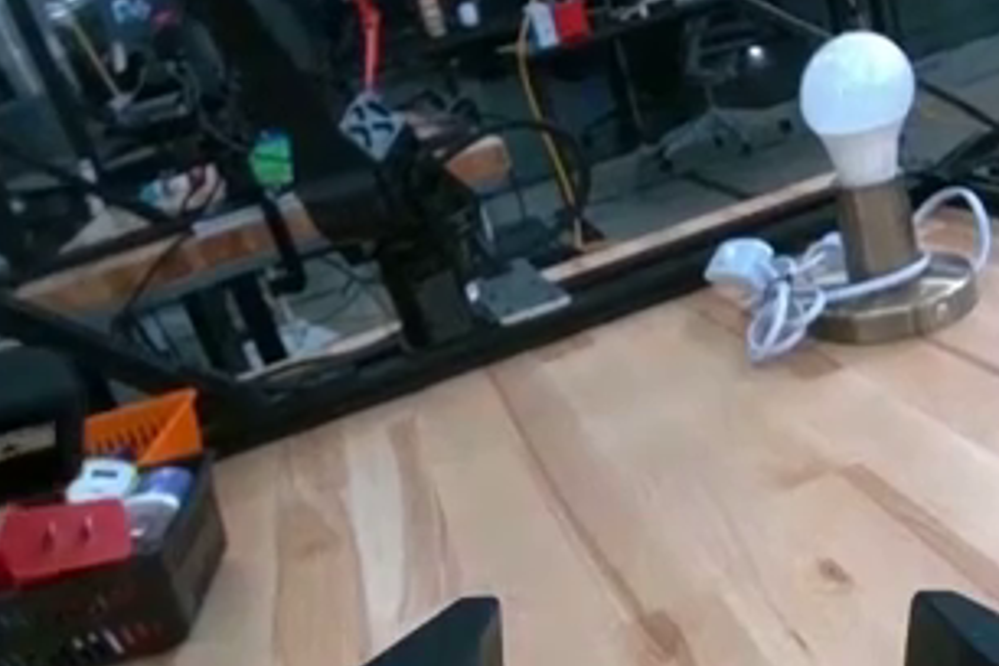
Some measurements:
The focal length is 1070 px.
the white bulb @ (863, 76) size along longest axis: 0.081 meters.
the white bulb @ (863, 76) breadth: 0.057 meters.
